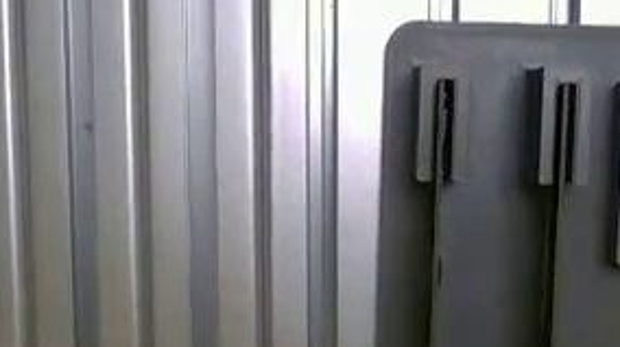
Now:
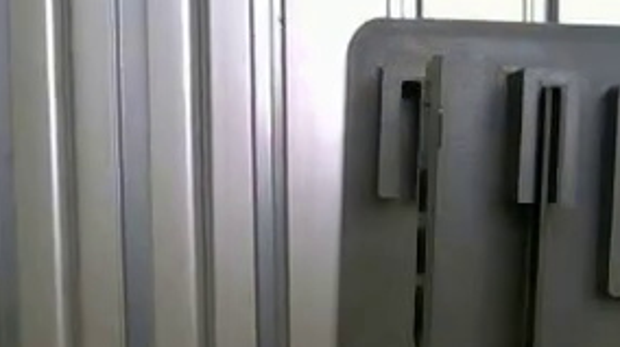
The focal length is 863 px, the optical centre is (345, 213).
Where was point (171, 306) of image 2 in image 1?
[231, 260]
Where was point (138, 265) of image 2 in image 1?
[203, 223]
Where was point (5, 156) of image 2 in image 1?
[85, 125]
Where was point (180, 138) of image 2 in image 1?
[241, 112]
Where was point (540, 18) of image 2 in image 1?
[563, 9]
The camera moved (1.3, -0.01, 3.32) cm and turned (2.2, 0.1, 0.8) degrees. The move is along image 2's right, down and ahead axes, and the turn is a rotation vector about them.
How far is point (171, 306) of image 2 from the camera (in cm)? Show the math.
Match in image 1: (231, 260)
Lens distortion: small
Corrected for the turn = (231, 260) rotated by (-2.2, -0.1, -0.8) degrees = (230, 295)
Disparity in x = 230 - 171 = 59 px
Pixels from centre = 230 - 345 = -115 px
Depth = (focal length * move right - pixels from centre * move ahead) / disparity = (863 * 1.3 - (-115) * 3.32) / 59 = (1121.9 - (-381.8)) / 59 = 1503.7 / 59 = 25.5 cm
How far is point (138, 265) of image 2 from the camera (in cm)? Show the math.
Match in image 1: (203, 223)
Lens distortion: small
Corrected for the turn = (203, 223) rotated by (-2.2, -0.1, -0.8) degrees = (202, 258)
Disparity in x = 202 - 138 = 64 px
Pixels from centre = 202 - 345 = -143 px
Depth = (focal length * move right - pixels from centre * move ahead) / disparity = (863 * 1.3 - (-143) * 3.32) / 64 = (1121.9 - (-474.76)) / 64 = 1596.66 / 64 = 24.9 cm
